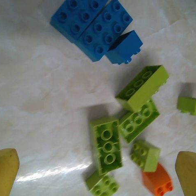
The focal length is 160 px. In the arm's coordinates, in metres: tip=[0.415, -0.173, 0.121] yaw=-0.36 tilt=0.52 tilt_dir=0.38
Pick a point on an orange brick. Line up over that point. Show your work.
Orange brick: pixel (158, 181)
Going straight down, the gripper lands at: (62, 118)
Error right in the image ≈ 0.127 m
Error up in the image ≈ -0.096 m
Image right, in the arm's axes = (cos(yaw), sin(yaw)) = (cos(-0.36), sin(-0.36)) = (0.936, -0.352)
Image up, in the arm's axes = (-sin(yaw), cos(yaw)) = (0.352, 0.936)
Move = error right * image right + error up * image up = 0.127 * (0.936, -0.352) + (-0.096) * (0.352, 0.936) = (0.085, -0.135) m
New position = tip + move = (0.415, -0.173) + (0.085, -0.135) = (0.500, -0.308) m
Distance to move = sqrt(0.085^2 + (-0.135)^2) = 0.160 m
Lined up before the move (within 0.02 m)? 0.160 >= 0.02, so no
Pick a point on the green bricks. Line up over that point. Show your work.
Green bricks: pixel (131, 122)
Going straight down, the gripper lands at: (62, 118)
Error right in the image ≈ 0.089 m
Error up in the image ≈ -0.010 m
Image right, in the arm's axes = (cos(yaw), sin(yaw)) = (cos(-0.36), sin(-0.36)) = (0.936, -0.352)
Image up, in the arm's axes = (-sin(yaw), cos(yaw)) = (0.352, 0.936)
Move = error right * image right + error up * image up = 0.089 * (0.936, -0.352) + (-0.010) * (0.352, 0.936) = (0.080, -0.041) m
New position = tip + move = (0.415, -0.173) + (0.080, -0.041) = (0.495, -0.214) m
Distance to move = sqrt(0.080^2 + (-0.041)^2) = 0.090 m
Lined up before the move (within 0.02 m)? 0.090 >= 0.02, so no
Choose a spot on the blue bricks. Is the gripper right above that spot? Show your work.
Blue bricks: pixel (95, 26)
Going straight down, the gripper lands at: (62, 118)
Error right in the image ≈ 0.029 m
Error up in the image ≈ 0.100 m
Image right, in the arm's axes = (cos(yaw), sin(yaw)) = (cos(-0.36), sin(-0.36)) = (0.936, -0.352)
Image up, in the arm's axes = (-sin(yaw), cos(yaw)) = (0.352, 0.936)
Move = error right * image right + error up * image up = 0.029 * (0.936, -0.352) + 0.100 * (0.352, 0.936) = (0.062, 0.083) m
New position = tip + move = (0.415, -0.173) + (0.062, 0.083) = (0.477, -0.090) m
Distance to move = sqrt(0.062^2 + 0.083^2) = 0.104 m
Lined up (within 0.02 m)? 0.104 >= 0.02, so no
